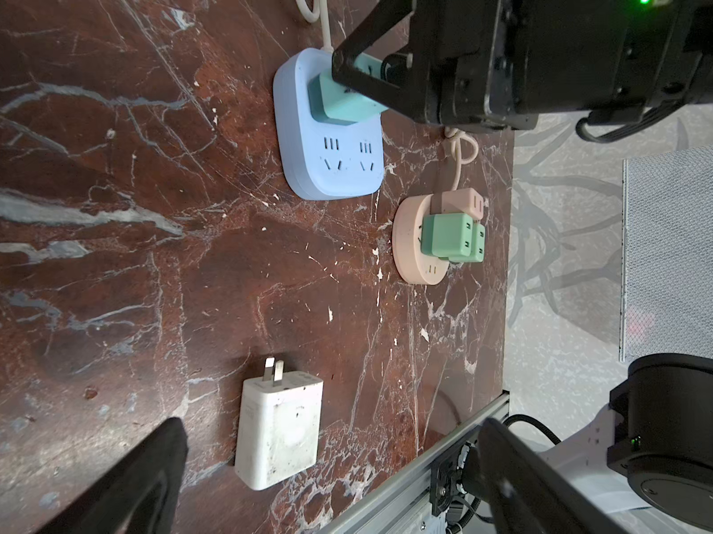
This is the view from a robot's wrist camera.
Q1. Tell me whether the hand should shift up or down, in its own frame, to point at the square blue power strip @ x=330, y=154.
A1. up

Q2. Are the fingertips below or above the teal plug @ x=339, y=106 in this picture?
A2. below

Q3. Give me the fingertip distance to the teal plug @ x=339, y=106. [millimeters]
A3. 186 mm

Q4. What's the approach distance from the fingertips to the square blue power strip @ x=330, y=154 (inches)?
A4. 6.9 in

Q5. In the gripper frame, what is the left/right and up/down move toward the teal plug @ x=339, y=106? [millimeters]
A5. right by 5 mm, up by 87 mm

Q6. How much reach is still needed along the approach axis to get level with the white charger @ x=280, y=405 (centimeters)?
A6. 7.6 cm

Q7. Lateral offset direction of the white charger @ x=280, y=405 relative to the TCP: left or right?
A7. left

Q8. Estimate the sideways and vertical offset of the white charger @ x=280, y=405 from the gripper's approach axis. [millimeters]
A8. left by 35 mm, down by 76 mm

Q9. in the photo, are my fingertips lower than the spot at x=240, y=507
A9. no

